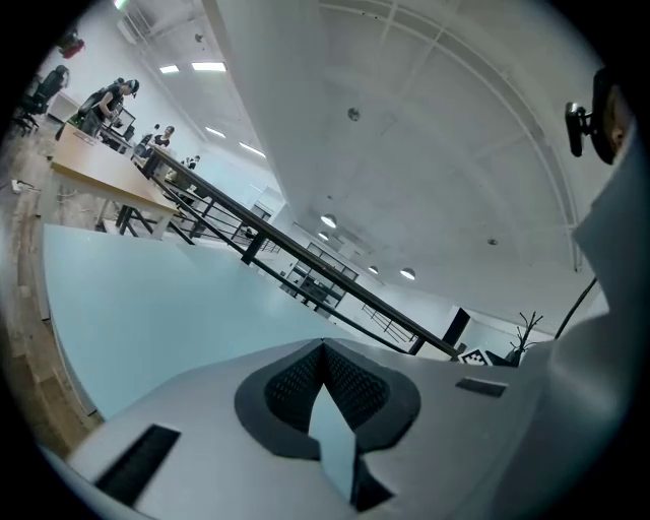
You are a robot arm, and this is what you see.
Looking through the camera, pixel (260, 188) is about sixteen feet away.
Of pixel (225, 146) and pixel (220, 283), the one nearer the lens is pixel (220, 283).
In the comparison between pixel (294, 192) and pixel (358, 164), the closer to the camera is pixel (358, 164).
Pixel (325, 206) has a depth from the camera of seventeen feet.
The distance separating pixel (225, 146) and pixel (294, 192) is roughly eleven feet.
The 3D distance between pixel (325, 206) and pixel (260, 188) comes to eight feet.
